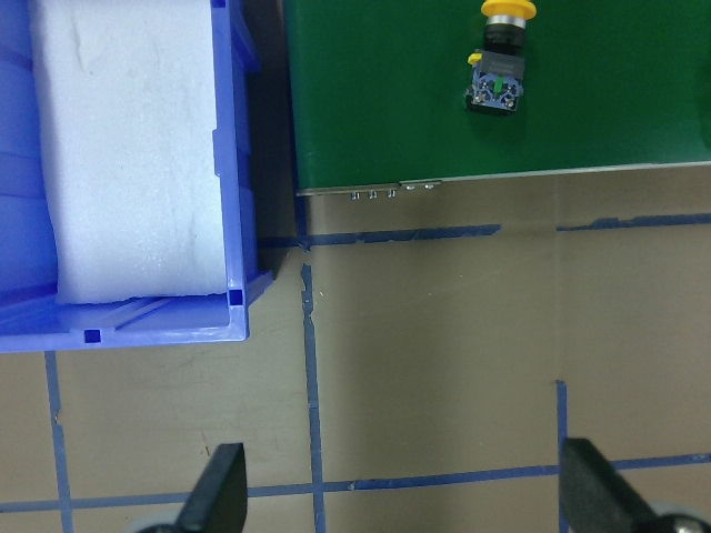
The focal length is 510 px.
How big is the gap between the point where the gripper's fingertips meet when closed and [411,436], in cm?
35.2

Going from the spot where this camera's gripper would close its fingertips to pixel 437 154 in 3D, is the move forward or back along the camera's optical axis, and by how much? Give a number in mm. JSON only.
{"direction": "forward", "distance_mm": 240}

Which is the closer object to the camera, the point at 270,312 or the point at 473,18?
the point at 473,18

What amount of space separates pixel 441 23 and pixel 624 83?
15.2 cm

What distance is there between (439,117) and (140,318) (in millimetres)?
269

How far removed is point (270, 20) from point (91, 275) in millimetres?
270

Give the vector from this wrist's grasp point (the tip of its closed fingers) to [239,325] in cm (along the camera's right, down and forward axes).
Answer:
(-9.1, -1.9, 17.6)

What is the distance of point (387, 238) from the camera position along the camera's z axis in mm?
475

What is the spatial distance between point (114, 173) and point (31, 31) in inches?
5.25

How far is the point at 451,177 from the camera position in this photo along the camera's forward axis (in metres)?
0.40

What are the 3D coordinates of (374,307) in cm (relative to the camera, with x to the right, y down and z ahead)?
(1.4, 3.9, 48.1)

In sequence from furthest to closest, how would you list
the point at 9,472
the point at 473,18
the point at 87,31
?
the point at 9,472 > the point at 87,31 > the point at 473,18

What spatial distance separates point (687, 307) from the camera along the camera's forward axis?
494mm

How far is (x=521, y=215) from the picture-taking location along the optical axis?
47.8 cm

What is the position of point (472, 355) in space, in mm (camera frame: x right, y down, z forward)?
(107, 86, 489)

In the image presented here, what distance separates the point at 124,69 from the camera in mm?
422

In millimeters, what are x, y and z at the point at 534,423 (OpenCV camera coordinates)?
(169, 153, 498)

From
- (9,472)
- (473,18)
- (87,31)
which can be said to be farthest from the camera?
(9,472)

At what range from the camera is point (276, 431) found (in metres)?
0.49

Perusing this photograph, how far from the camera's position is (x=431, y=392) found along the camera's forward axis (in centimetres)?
49.0

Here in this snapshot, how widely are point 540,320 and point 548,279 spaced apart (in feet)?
0.13

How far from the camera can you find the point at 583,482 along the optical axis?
129 mm

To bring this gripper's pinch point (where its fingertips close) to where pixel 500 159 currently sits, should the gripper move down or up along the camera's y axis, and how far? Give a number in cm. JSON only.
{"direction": "up", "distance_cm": 14.2}

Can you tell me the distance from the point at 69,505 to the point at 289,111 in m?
0.43

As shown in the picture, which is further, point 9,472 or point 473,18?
point 9,472

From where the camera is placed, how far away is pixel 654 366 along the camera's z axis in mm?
498
